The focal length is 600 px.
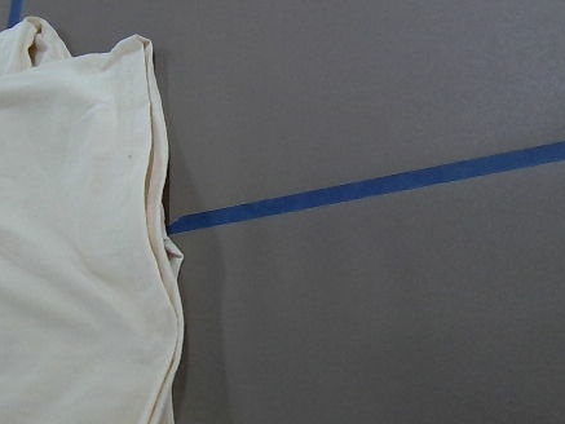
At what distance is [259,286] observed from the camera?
0.313m

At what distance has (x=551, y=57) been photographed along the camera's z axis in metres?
0.305

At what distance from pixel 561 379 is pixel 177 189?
22.9 cm

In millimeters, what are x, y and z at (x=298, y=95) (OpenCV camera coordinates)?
(9, -68, 351)

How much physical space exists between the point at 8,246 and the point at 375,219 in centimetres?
22.2

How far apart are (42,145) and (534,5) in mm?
316

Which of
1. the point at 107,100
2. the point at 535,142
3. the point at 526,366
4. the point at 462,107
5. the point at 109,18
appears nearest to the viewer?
the point at 526,366

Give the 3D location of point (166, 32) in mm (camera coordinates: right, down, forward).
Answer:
(-77, -119, 409)

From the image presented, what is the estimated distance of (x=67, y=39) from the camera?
1.452 ft

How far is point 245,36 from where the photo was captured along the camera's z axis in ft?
1.258

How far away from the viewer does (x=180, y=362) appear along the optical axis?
31.3cm

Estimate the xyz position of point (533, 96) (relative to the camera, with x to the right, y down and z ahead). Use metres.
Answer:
(0.129, -0.060, 0.301)

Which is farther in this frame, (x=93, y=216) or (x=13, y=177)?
(x=13, y=177)

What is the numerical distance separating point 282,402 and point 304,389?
0.040 feet

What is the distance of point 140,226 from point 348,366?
0.138 metres

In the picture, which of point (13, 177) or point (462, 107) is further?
point (13, 177)

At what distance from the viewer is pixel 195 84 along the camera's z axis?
1.255 ft

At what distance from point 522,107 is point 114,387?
25.5cm

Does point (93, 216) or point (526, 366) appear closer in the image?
point (526, 366)

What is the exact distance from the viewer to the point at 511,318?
0.263m

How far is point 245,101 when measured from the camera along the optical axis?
1.193 ft

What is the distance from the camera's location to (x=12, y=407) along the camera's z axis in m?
0.322

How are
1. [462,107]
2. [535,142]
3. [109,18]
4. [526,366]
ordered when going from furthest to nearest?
[109,18] → [462,107] → [535,142] → [526,366]
